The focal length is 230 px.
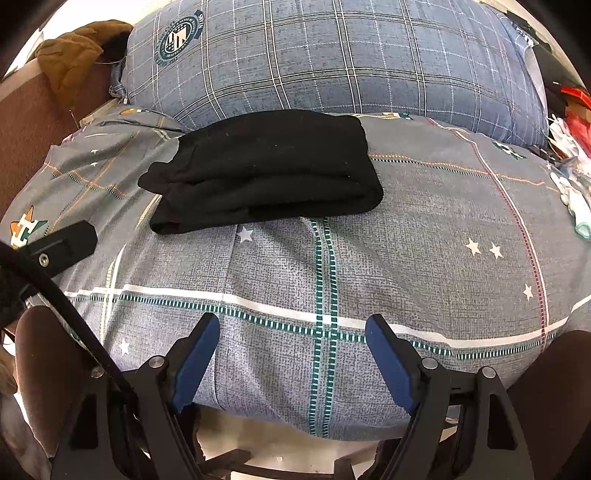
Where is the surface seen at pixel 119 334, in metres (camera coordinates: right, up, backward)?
(-0.170, -0.079, -0.166)

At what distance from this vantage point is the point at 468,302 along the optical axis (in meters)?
0.14

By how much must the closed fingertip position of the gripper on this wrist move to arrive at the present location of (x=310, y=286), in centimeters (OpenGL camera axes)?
(1.2, 1.4, -2.9)

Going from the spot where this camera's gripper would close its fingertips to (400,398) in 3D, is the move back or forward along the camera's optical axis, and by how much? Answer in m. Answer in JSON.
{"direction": "back", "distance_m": 0.065}

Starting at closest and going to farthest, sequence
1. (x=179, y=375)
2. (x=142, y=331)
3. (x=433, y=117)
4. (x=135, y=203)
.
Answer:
(x=179, y=375)
(x=142, y=331)
(x=135, y=203)
(x=433, y=117)

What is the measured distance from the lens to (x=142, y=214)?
0.815 ft

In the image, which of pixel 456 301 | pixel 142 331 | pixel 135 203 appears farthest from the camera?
pixel 135 203

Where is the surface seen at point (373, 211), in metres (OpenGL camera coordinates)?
(0.071, 0.037, -0.186)

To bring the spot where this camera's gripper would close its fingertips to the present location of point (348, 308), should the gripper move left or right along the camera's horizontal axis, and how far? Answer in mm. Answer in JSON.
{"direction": "right", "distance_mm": 37}

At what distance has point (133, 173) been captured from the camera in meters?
0.33

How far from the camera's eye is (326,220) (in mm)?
191

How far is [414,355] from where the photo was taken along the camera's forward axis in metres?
0.07

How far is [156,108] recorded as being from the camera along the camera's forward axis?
42.4 cm

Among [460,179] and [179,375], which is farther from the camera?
[460,179]

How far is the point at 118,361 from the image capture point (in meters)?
0.16

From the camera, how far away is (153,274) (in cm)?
19.1

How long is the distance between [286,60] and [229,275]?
1.508 ft

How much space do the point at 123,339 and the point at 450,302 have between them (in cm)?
28.7

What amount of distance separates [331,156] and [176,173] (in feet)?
0.46

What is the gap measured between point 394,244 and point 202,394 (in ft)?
0.63

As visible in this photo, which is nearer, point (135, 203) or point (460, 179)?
point (460, 179)

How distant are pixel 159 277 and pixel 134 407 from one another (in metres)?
0.16

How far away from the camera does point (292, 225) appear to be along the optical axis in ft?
0.64

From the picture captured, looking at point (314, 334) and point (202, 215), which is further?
point (202, 215)

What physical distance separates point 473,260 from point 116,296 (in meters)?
0.34

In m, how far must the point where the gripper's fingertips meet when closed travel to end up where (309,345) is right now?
0.03

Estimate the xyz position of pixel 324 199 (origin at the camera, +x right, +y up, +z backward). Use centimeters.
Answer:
(2.4, 4.0, -16.3)
